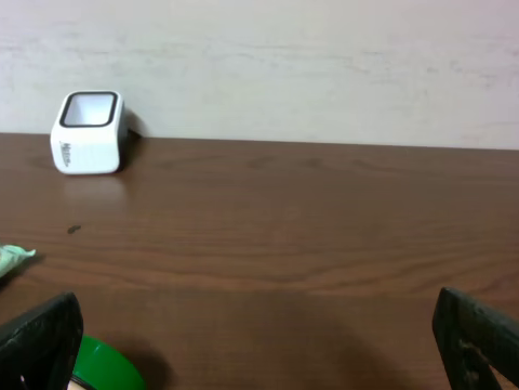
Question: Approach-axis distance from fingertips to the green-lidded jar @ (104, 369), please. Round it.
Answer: 0.06 metres

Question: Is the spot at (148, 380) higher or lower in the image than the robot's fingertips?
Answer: lower

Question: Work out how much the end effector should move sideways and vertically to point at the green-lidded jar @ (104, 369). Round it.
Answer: 0.08 metres to the left / 0.10 metres down

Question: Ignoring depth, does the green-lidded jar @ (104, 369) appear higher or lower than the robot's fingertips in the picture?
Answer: lower

